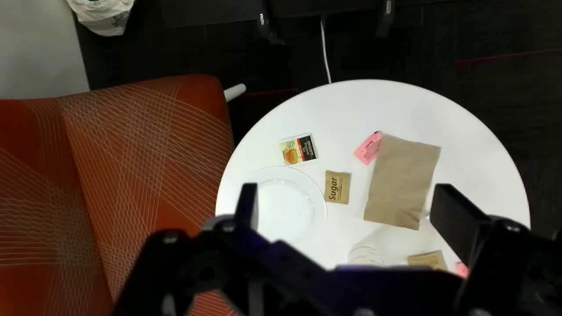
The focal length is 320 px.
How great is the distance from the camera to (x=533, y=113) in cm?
122.2

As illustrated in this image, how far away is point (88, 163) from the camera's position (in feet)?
3.337

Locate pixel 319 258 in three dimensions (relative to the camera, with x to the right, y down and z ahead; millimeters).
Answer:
(74, 207, 672)

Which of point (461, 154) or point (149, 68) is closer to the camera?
point (461, 154)

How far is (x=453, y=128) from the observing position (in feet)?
1.910

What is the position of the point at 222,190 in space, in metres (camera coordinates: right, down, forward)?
(-0.128, 0.065, 0.671)

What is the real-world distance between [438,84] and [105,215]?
1285mm

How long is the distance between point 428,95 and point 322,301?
1.903 feet

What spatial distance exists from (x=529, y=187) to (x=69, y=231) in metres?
1.646

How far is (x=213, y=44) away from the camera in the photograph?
133.2cm

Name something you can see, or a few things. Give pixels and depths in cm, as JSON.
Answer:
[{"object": "cup", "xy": [366, 253], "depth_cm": 65.4}]

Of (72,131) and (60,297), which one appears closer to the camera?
(60,297)

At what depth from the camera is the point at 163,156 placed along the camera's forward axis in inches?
38.57

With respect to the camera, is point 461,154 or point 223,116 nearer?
point 461,154

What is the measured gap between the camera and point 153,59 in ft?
4.528

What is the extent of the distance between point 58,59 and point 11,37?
0.575 feet

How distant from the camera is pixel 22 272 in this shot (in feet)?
2.695

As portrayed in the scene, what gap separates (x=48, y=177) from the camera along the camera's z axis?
36.40 inches
